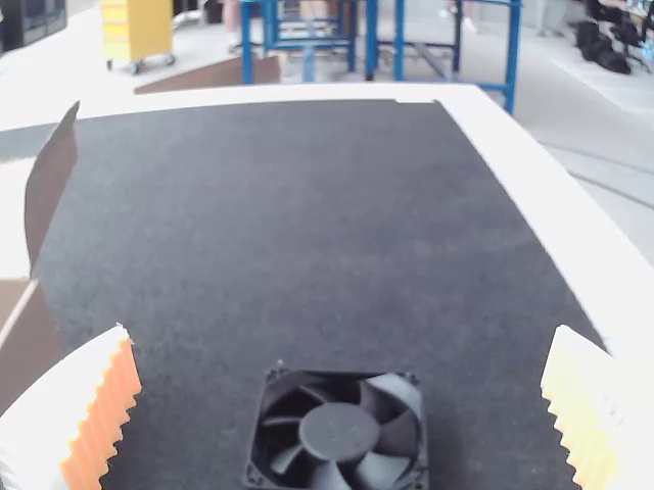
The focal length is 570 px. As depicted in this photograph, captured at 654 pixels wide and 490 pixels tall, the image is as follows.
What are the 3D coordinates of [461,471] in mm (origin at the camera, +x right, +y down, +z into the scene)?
(70, 118, 283)

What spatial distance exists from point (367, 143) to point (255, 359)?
1.118 ft

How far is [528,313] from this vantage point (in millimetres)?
393

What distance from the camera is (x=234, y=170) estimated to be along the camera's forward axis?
0.559 meters

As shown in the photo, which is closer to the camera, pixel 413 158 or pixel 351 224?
pixel 351 224

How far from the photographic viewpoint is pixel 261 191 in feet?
1.727

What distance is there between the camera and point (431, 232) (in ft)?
1.565

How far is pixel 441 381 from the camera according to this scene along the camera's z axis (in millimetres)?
340

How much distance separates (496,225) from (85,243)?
36.7 cm

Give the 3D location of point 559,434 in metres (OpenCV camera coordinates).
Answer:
(0.136, 0.107, 0.300)

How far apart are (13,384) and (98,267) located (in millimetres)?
166

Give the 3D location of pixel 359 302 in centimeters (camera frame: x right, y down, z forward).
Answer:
(1.7, 3.2, 40.1)

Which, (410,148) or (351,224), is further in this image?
(410,148)

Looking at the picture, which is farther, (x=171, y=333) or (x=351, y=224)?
(x=351, y=224)

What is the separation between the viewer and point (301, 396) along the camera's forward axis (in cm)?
31.3

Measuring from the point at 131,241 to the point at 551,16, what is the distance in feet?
19.104

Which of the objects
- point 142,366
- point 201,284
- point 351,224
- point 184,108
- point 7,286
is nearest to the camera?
point 7,286

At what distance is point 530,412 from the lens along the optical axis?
0.315 m

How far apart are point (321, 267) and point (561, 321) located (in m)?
0.188

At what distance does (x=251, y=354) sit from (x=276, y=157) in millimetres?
284

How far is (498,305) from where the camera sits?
400mm

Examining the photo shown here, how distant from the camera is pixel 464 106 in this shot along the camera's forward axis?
2.468ft

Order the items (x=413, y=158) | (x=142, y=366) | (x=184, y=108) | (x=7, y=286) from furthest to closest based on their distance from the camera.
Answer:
1. (x=184, y=108)
2. (x=413, y=158)
3. (x=142, y=366)
4. (x=7, y=286)
